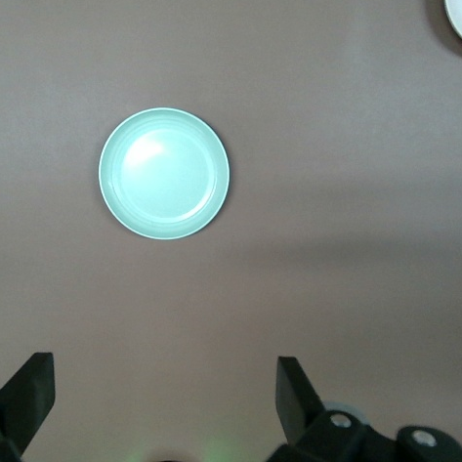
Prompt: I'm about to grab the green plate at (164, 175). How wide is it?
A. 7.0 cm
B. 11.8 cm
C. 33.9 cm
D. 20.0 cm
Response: D

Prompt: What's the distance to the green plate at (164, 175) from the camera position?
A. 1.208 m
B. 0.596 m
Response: B

